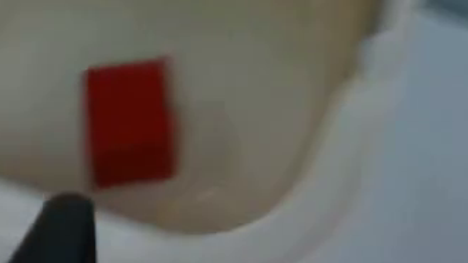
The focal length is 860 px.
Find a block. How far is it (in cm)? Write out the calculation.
Position in the image: (130, 121)
Edge pixels: (120, 64), (135, 181)
Size in pixels = sqrt((135 - 120)**2 + (181 - 64)**2) = 118 px
Real size ~ 6.9 cm
Depth = focal length * real size / size in pixels = 860 * 6.9 / 118 = 50.3 cm
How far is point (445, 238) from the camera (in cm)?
48.1
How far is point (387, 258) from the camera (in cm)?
47.5
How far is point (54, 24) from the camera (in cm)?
58.6
